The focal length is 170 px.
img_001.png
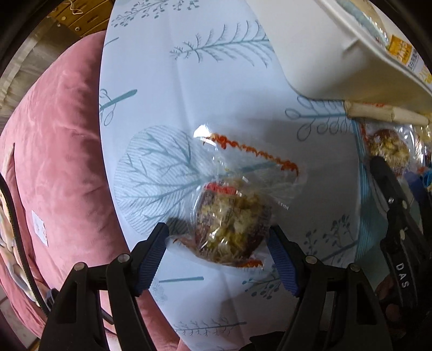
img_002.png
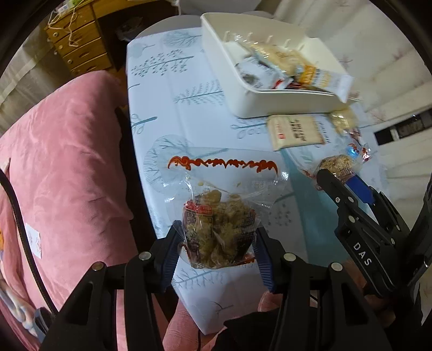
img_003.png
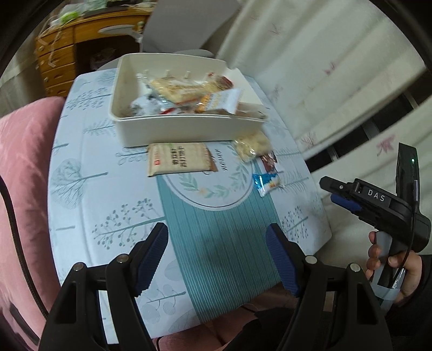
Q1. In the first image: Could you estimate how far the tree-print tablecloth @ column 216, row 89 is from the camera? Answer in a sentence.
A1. The tree-print tablecloth @ column 216, row 89 has a depth from the camera of 4.2 inches.

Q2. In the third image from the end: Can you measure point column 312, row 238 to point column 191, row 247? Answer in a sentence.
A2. Between point column 312, row 238 and point column 191, row 247, the distance is 3.9 inches.

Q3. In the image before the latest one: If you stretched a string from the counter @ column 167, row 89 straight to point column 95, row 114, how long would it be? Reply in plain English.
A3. Straight-line distance, the counter @ column 167, row 89 to point column 95, row 114: 11.7 inches.

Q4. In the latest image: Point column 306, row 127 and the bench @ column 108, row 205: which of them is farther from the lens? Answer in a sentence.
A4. As for point column 306, row 127 and the bench @ column 108, row 205, the farther away is point column 306, row 127.

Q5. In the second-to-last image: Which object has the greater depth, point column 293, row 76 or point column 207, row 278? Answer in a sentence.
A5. From the camera's viewpoint, the farther of point column 293, row 76 and point column 207, row 278 is point column 293, row 76.

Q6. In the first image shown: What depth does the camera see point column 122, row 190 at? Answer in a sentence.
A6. The camera sees point column 122, row 190 at a depth of 4.7 inches.

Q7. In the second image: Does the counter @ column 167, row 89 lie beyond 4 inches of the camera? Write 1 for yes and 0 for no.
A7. 1

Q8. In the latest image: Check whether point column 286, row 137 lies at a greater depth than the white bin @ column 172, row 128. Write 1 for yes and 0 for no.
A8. 1

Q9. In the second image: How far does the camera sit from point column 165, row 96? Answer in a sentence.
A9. The distance from the camera to point column 165, row 96 is 9.6 inches.

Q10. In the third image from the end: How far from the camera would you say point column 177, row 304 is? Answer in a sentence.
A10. Point column 177, row 304 lies at roughly 5.1 inches from the camera.

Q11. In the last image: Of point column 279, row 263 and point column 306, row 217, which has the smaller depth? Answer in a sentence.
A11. The nearer to the camera, of point column 279, row 263 and point column 306, row 217, is point column 279, row 263.

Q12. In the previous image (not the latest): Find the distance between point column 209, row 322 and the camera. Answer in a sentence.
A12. The distance from the camera to point column 209, row 322 is 7.9 inches.

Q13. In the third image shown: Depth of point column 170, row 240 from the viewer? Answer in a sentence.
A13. Measured from the camera, point column 170, row 240 is 9.5 inches away.

